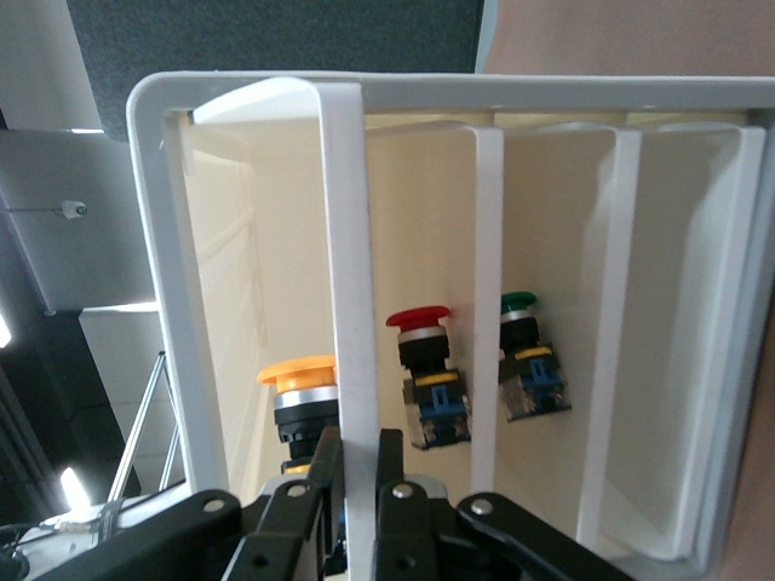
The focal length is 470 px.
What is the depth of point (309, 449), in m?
0.22
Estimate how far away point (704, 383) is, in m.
0.26
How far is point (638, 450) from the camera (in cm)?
30.9
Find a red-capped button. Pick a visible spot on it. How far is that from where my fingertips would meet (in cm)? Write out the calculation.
Where the fingertips would meet: at (361, 473), depth ~ 16.4 cm
Red-capped button: at (420, 317), depth ~ 26.6 cm
Ahead = object depth - fingertip depth = 26.6 - 16.4 = 10.2 cm
Right of the fingertips ~ 2.7 cm
Down from the fingertips ~ -5.0 cm
Total distance = sqrt(ahead**2 + right**2 + down**2) = sqrt(10.2**2 + 2.7**2 + (-5.0)**2) = 11.7 cm
